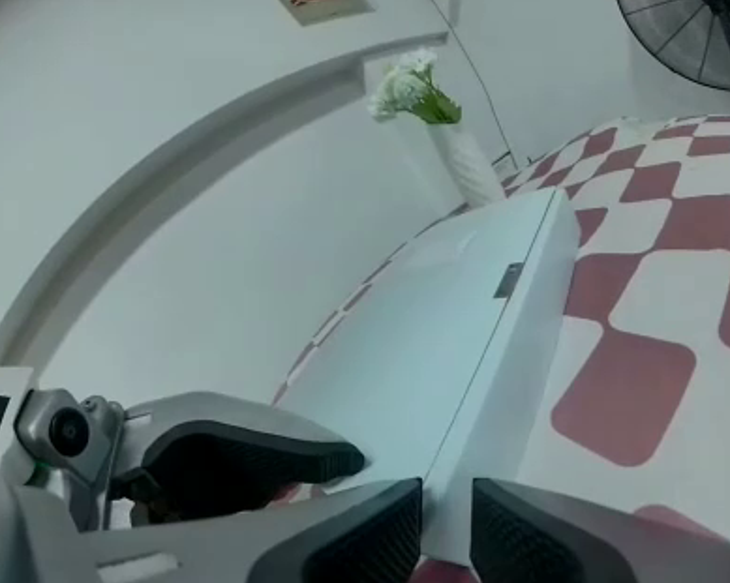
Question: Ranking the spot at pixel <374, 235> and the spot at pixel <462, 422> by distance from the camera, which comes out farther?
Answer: The spot at pixel <374, 235>

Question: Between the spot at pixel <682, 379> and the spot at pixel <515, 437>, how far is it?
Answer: 9.8 cm

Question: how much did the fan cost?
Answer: can't tell from the photo

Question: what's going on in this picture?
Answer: a gripper is held over a checkered surface with a long pale box on it, with white flowers in a vase and part of a fan behind.

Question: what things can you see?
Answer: gripper jaws, a white box, flowers in a vase, a fan, checkered cloth

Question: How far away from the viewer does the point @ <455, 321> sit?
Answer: 16.8 cm

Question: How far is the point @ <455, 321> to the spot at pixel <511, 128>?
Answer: 170.6 cm

